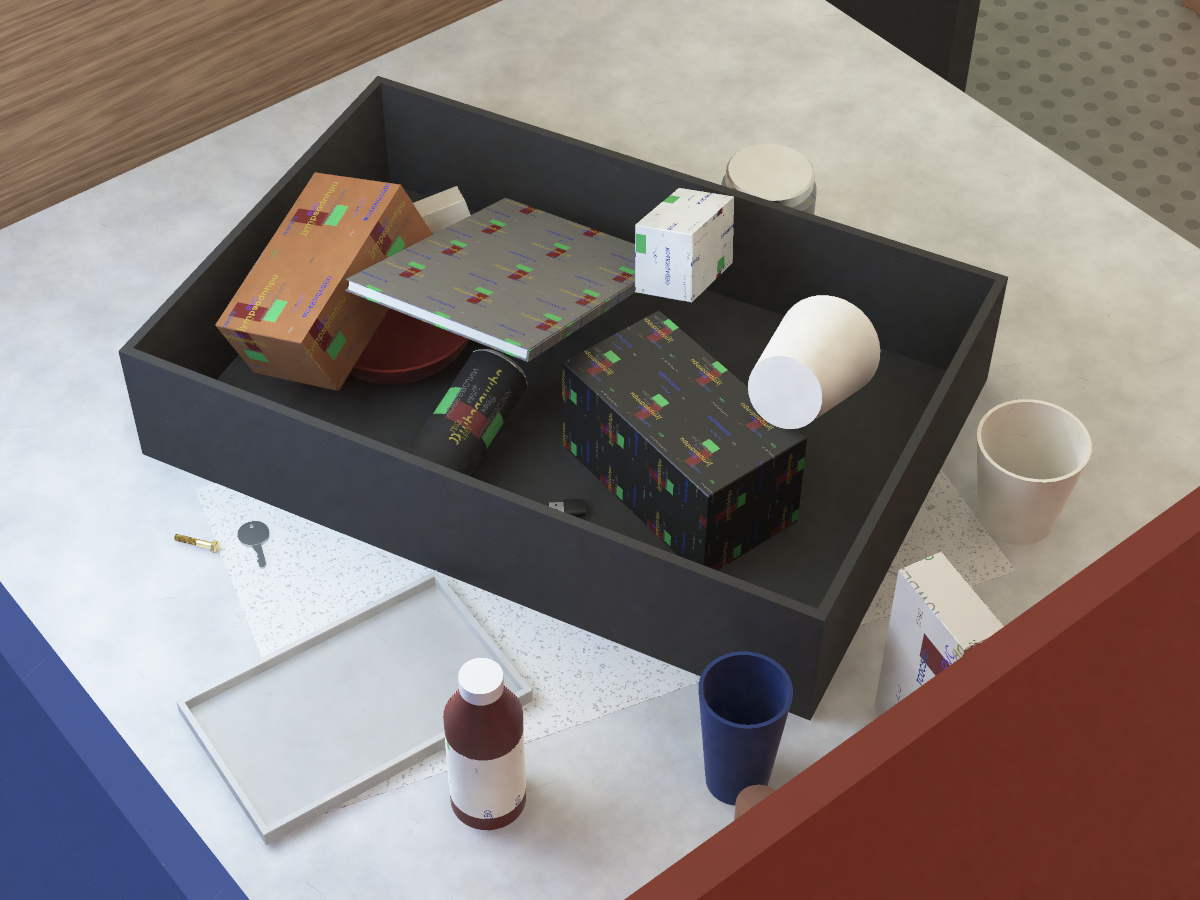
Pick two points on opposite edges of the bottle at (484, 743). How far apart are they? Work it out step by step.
True size ≈ 5.2 cm
Opposite edges: (446, 746), (523, 741)
Size in pixels = √((523 - 446)² + (746 - 741)²) = 77 px
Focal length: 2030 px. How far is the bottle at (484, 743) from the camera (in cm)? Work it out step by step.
Depth = focal length · true size / size in pixels = 2030 · 5.2 / 77 = 137.1 cm
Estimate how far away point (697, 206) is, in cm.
169.2
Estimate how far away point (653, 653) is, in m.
1.549
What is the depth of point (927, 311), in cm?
172.5
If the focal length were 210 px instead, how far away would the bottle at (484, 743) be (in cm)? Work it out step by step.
Depth = focal length · true size / size in pixels = 210 · 5.2 / 77 = 14.2 cm
